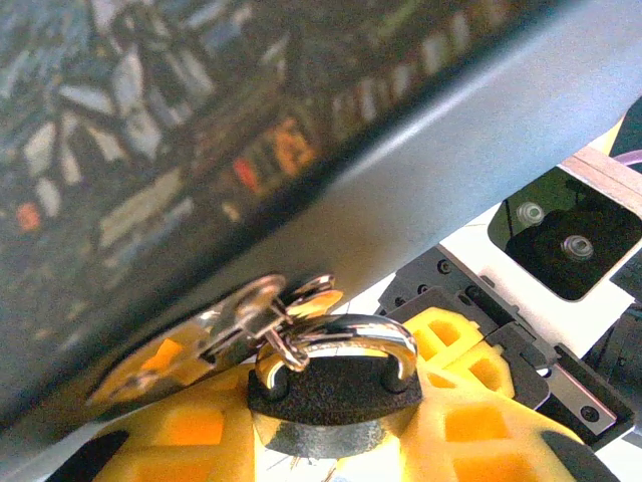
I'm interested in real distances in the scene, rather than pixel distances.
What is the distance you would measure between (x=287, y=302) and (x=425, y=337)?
0.089 metres

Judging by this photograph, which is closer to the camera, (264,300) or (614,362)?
(264,300)

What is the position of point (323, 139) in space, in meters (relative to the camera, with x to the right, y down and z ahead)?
(0.001, -0.012, 0.045)

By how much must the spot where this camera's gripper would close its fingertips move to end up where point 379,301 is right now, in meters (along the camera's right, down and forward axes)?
(0.029, -0.005, 0.106)

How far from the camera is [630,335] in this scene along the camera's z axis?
0.641ft

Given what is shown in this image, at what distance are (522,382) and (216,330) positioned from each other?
0.384ft

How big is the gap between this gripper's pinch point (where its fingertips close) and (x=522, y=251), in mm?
101

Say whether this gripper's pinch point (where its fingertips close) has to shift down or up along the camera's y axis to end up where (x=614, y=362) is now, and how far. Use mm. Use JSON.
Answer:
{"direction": "down", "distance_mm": 24}

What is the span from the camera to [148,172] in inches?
1.73

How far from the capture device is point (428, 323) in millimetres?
144

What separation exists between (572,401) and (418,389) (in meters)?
0.114

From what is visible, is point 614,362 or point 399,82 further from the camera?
point 614,362

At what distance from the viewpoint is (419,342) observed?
0.459ft

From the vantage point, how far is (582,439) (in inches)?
5.84

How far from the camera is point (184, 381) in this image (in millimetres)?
71

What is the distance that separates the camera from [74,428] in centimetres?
6.4

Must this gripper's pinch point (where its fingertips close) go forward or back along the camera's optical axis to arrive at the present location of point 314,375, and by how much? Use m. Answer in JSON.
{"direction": "back", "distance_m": 0.022}

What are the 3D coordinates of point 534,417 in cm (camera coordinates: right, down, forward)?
(3.6, 2.9, 6.6)

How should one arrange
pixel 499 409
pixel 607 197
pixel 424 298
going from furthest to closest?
pixel 424 298 > pixel 607 197 > pixel 499 409

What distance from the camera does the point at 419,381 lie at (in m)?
0.075

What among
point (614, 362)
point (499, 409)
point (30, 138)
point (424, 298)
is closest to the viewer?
point (30, 138)

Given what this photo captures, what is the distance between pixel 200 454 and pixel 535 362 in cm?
12.6

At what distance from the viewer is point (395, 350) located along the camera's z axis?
0.067 metres

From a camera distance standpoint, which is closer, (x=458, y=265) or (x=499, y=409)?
(x=499, y=409)

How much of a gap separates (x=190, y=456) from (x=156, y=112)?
4.8cm

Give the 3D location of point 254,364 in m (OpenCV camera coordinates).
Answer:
(-0.013, 0.024, 0.080)

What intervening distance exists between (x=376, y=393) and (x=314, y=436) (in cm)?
1.3
